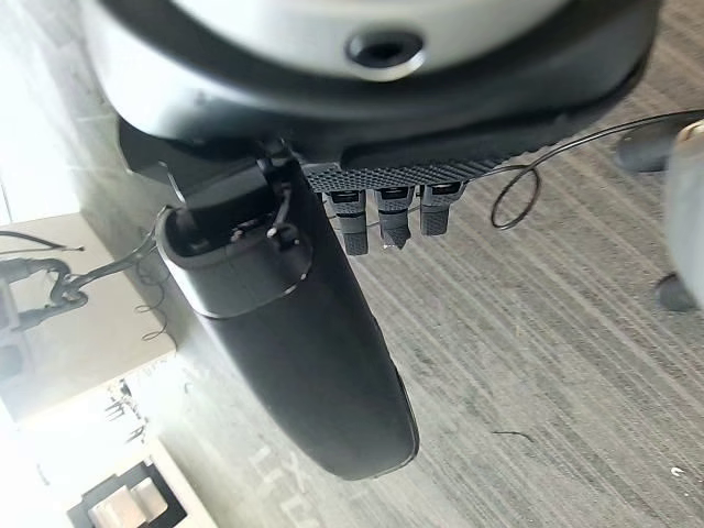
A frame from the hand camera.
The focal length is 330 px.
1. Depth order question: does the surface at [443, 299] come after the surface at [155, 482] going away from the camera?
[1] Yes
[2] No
2
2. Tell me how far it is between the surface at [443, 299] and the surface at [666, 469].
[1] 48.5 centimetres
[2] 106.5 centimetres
1
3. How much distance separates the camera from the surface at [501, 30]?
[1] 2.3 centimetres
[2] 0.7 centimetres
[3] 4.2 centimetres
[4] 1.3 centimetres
3
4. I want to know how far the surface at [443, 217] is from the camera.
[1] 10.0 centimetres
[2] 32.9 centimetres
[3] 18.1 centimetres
3
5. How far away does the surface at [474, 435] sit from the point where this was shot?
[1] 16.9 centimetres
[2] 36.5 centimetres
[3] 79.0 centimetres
3
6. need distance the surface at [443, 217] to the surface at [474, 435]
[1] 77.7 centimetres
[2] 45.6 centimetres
1
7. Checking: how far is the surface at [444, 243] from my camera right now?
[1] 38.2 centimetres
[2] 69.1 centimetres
2
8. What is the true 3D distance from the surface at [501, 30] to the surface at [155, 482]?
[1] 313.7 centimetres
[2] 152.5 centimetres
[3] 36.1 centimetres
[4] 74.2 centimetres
1
